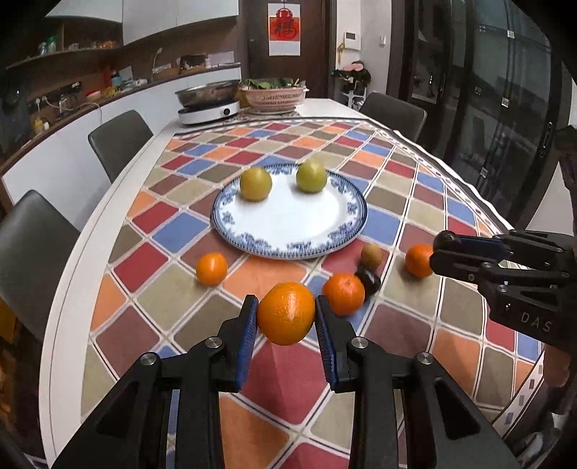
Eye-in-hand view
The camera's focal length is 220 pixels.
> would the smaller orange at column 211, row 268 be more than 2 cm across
yes
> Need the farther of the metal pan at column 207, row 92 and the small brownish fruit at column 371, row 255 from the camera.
The farther one is the metal pan.
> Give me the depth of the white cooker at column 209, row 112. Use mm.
It's roughly 644 mm from the lens.
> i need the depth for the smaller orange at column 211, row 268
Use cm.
The camera is 21.3 cm from the smaller orange at column 211, row 268.
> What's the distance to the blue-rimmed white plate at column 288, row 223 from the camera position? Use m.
Around 0.289 m.
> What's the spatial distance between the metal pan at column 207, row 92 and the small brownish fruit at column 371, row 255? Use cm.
Estimated: 75.7 cm.
